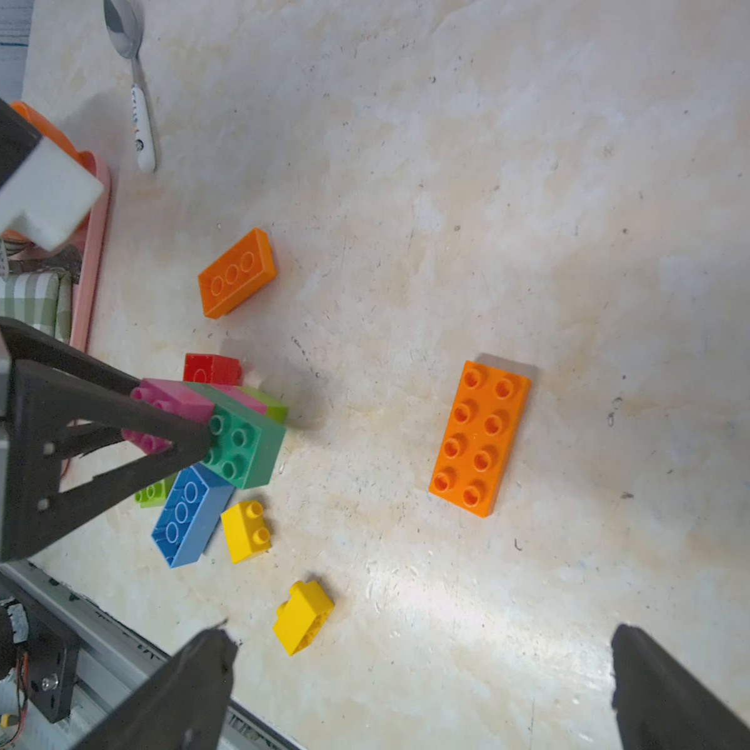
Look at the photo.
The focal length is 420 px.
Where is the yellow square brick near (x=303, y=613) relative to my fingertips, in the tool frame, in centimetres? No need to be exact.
7 centimetres left, 11 centimetres down, 10 centimetres forward.

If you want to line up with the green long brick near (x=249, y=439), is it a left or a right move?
Left.

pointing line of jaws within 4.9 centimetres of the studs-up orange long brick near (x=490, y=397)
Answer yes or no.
Yes.

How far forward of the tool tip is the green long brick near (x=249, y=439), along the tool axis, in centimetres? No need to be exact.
11 centimetres.

